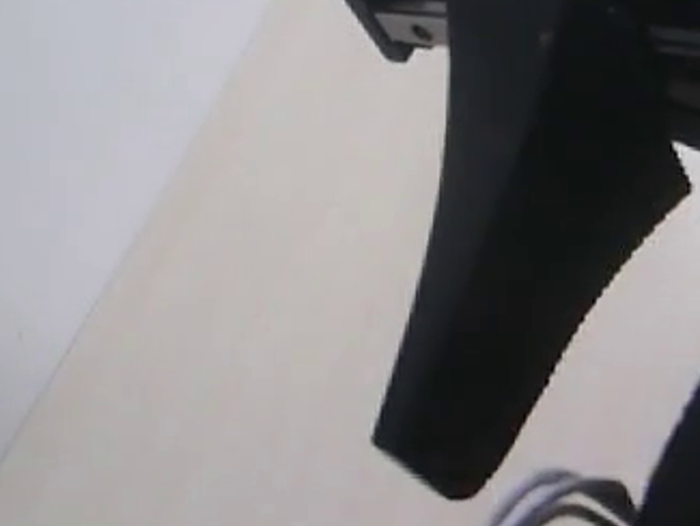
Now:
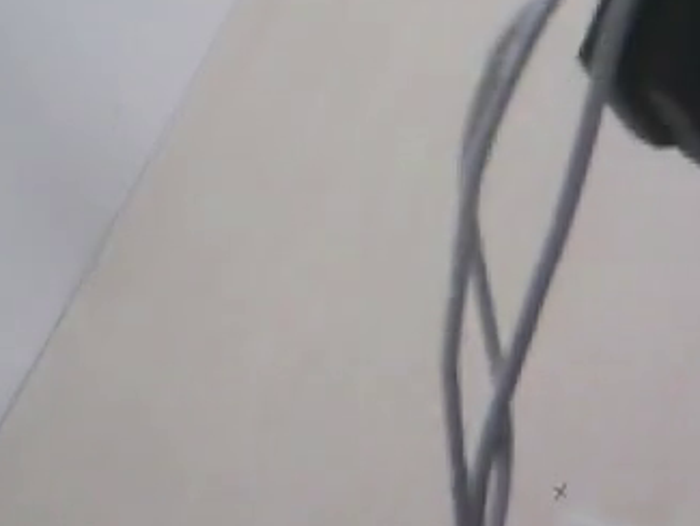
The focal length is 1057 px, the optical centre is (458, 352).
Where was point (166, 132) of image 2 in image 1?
[70, 349]
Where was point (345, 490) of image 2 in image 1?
out of view
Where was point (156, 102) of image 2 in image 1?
[60, 320]
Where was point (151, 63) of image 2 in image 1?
[58, 283]
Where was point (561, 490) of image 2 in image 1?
out of view
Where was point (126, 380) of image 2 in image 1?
out of view
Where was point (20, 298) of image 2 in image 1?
out of view
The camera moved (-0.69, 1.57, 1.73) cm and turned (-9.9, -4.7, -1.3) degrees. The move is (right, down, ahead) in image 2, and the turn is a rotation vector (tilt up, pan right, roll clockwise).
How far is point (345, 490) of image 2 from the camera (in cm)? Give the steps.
Same point in image 1: out of view, so can't triangulate
Estimated depth ≈ 58.3 cm
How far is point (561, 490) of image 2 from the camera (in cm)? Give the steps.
Same point in image 1: out of view, so can't triangulate
Estimated depth ≈ 53.8 cm
